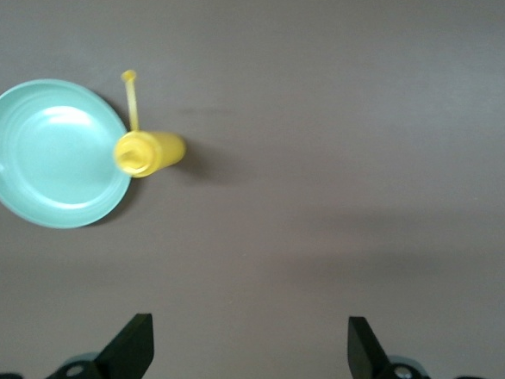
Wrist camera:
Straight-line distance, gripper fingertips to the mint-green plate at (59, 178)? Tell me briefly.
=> Around 43.8 cm to the mint-green plate.
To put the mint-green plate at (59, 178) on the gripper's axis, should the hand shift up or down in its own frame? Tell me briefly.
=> Move the gripper up.
